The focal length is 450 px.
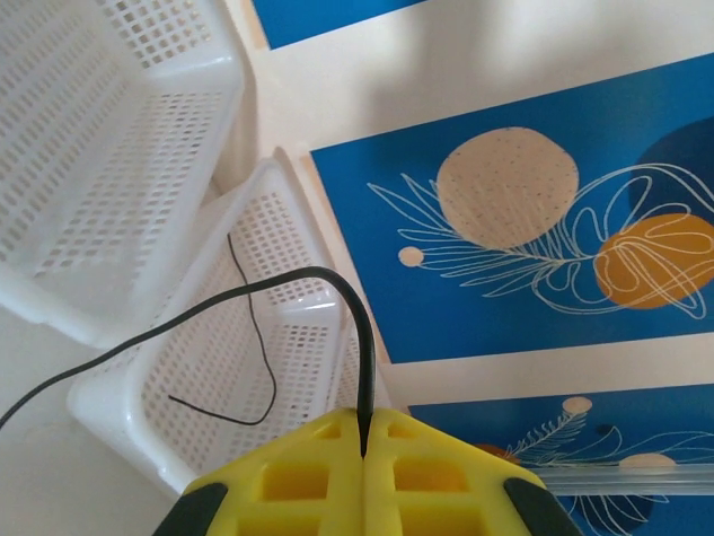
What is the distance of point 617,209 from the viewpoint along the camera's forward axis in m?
0.555

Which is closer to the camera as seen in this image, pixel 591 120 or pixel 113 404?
pixel 113 404

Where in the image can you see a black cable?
(280, 281)

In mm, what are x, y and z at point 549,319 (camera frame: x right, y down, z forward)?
(299, 80, 683)

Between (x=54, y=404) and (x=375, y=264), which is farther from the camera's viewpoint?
(x=375, y=264)

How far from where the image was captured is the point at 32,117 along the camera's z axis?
336 millimetres

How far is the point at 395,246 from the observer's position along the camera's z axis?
2.084 ft

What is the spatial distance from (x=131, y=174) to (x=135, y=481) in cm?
26.4

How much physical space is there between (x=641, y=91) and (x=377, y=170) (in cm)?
30.2

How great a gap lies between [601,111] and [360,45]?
0.275 m

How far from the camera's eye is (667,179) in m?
0.523

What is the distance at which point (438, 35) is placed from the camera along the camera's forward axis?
0.461 metres

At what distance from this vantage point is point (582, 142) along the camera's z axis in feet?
1.673

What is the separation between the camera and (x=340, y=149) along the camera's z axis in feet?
1.821

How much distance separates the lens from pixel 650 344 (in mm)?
687

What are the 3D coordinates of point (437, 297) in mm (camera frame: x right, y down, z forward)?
(123, 45, 684)

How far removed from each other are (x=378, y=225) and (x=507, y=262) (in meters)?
0.190

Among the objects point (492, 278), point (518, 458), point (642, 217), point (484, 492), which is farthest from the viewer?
point (518, 458)
